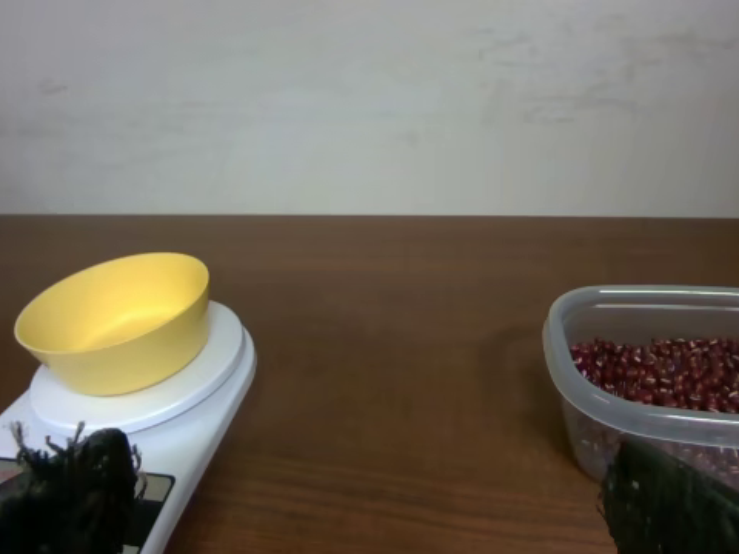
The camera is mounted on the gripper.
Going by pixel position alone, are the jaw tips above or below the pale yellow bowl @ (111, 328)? The jaw tips appear below the pale yellow bowl @ (111, 328) in the 2D image.
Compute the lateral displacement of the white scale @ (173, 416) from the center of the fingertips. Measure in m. Best guess: 0.125 meters to the left.
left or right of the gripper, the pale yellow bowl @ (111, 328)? For the pale yellow bowl @ (111, 328), it's left.
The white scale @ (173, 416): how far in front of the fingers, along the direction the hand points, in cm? 16.9 centimeters from the fingertips.
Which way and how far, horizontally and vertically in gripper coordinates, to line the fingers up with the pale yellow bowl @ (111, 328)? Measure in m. Shift 0.198 meters to the left and 0.117 meters down.
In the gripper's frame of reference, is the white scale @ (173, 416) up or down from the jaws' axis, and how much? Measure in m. For the arm to point straight at the white scale @ (173, 416), its up/down shift in the gripper's own frame is 0.134 meters down.
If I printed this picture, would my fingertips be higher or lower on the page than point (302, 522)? In the picture, the fingertips appear higher than point (302, 522).
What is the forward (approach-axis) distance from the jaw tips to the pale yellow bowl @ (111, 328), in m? Something like 0.246 meters.
